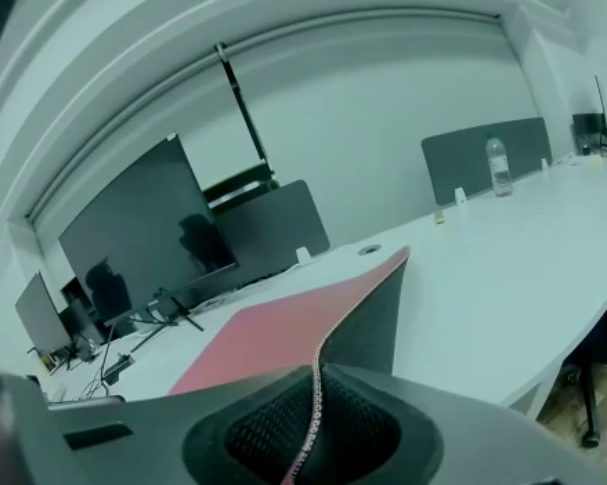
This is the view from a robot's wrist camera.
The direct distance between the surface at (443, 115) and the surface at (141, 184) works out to 1235 millimetres.
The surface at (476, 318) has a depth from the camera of 188 millimetres.
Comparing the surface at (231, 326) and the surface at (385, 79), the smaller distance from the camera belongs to the surface at (231, 326).
